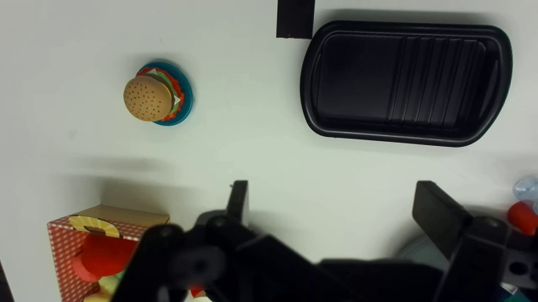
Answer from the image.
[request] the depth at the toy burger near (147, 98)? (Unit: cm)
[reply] 43.0 cm or so.
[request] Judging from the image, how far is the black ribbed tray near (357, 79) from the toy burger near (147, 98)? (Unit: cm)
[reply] Around 29.5 cm, point to point.
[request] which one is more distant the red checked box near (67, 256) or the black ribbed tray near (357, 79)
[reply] The red checked box lies farther out.
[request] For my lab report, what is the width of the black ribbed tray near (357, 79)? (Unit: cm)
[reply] That'd be about 15.6 cm.
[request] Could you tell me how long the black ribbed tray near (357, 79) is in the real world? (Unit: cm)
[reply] About 26.1 cm, I think.
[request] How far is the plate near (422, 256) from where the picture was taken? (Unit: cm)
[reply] Around 51.0 cm.
